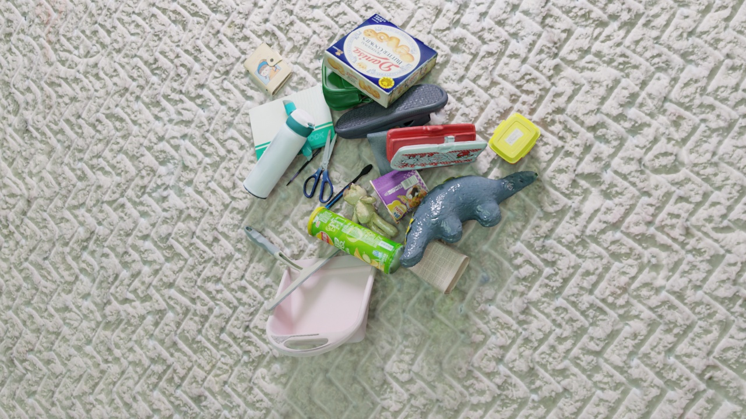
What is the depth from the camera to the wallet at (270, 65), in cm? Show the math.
Opposite edges: (252, 53), (284, 82)
Physical size across the line of sight ≈ 10.7 cm
Apparent size = √((284 − 252)² + (82 − 53)²) = 43 px
Focal length ≈ 530 px
Distance = focal length × physical size ÷ apparent size = 530 × 10.7 ÷ 43 = 131.9 cm
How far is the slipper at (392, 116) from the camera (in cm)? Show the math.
Opposite edges: (338, 136), (447, 93)
Physical size across the line of sight ≈ 25.8 cm
Apparent size = √((447 − 338)² + (136 − 93)²) = 117 px
Distance = focal length × physical size ÷ apparent size = 530 × 25.8 ÷ 117 = 116.9 cm
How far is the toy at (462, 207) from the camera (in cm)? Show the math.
Opposite edges: (405, 239), (537, 174)
Physical size across the line of sight ≈ 30.4 cm
Apparent size = √((537 − 405)² + (239 − 174)²) = 147 px
Distance = focal length × physical size ÷ apparent size = 530 × 30.4 ÷ 147 = 109.6 cm
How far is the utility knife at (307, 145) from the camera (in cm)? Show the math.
Opposite edges: (287, 99), (310, 159)
Physical size across the line of sight ≈ 15.2 cm
Apparent size = √((310 − 287)² + (159 − 99)²) = 64 px
Distance = focal length × physical size ÷ apparent size = 530 × 15.2 ÷ 64 = 125.9 cm
